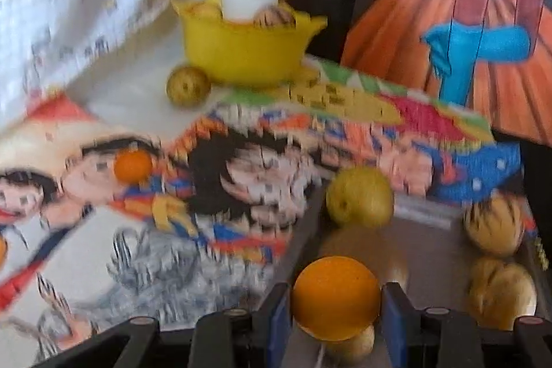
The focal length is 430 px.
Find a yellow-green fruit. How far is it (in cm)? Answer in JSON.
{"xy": [360, 197], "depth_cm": 31.3}
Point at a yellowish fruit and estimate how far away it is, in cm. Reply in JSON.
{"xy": [188, 87], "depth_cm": 44.7}
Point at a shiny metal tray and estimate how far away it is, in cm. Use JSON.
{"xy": [425, 246], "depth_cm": 34.7}
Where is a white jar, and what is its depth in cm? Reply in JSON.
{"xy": [249, 0], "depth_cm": 50.0}
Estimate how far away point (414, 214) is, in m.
0.380
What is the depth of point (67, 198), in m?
0.288
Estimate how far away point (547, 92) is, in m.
0.911
